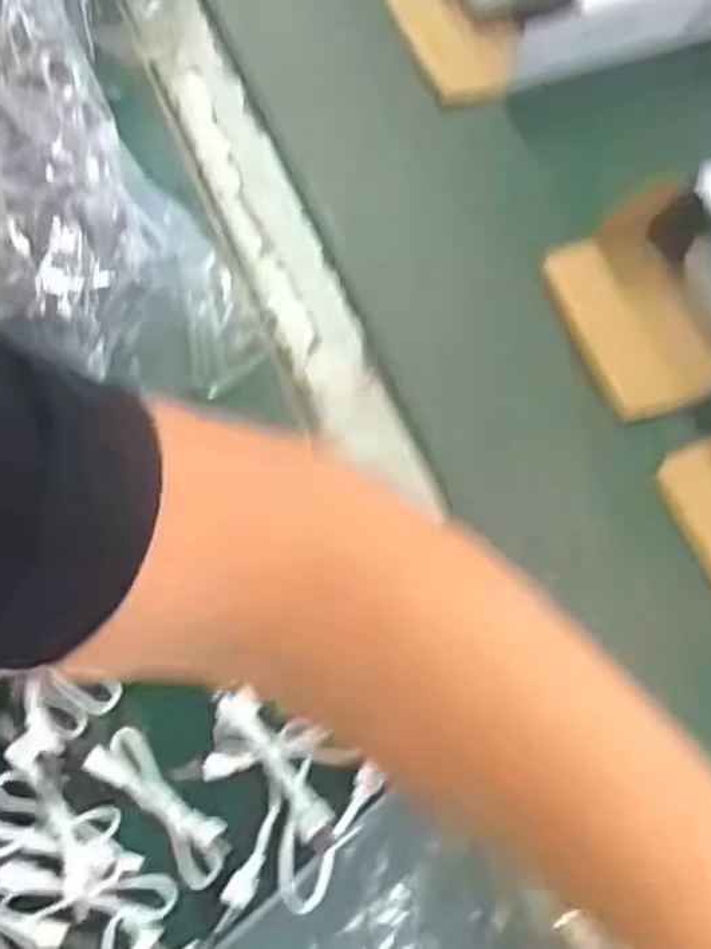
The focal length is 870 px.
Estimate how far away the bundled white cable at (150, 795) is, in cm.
33.2
